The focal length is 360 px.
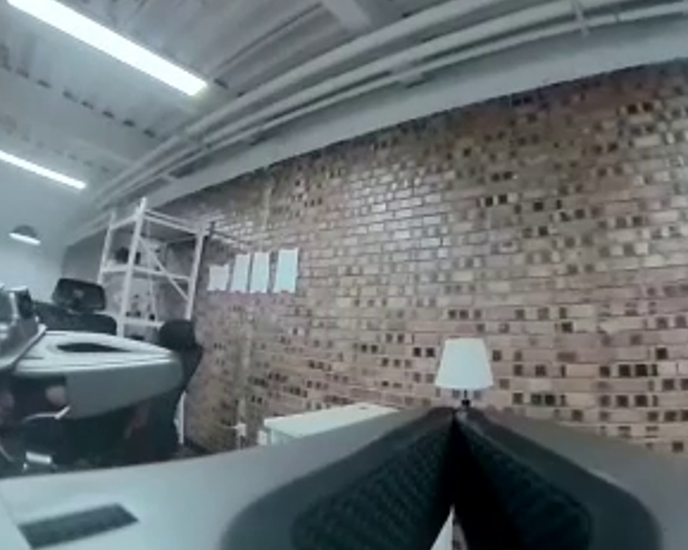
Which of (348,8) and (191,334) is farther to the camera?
(191,334)

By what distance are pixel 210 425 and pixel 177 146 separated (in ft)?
7.783

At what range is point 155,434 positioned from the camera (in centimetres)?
189.0

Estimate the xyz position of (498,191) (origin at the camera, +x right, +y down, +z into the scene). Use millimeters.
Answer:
(698, -379, 1502)

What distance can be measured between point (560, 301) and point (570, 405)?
0.422m

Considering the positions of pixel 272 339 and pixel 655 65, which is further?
pixel 272 339

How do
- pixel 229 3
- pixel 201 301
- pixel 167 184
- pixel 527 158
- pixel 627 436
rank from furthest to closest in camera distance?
pixel 167 184, pixel 201 301, pixel 229 3, pixel 527 158, pixel 627 436

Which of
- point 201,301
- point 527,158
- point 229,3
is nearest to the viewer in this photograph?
point 527,158

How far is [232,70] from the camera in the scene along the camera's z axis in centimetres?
251.6

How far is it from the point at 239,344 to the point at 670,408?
2521 millimetres

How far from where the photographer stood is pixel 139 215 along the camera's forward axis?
9.067ft

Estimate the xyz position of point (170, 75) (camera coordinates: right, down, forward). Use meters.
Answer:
(-0.998, -1.027, 1.785)

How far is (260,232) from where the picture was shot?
2669mm

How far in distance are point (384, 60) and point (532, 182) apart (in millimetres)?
982

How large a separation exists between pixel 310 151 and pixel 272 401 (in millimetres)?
1658

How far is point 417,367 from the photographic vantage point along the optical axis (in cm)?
165.8

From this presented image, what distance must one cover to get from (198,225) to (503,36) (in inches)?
112.64

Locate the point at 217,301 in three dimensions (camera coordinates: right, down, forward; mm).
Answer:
(-988, 212, 2910)

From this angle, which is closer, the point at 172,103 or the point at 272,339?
the point at 272,339

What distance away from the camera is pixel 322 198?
228.8 centimetres

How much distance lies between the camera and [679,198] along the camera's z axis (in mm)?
961

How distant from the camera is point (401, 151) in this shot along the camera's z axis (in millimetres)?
1934

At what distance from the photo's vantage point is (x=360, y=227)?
79.99 inches
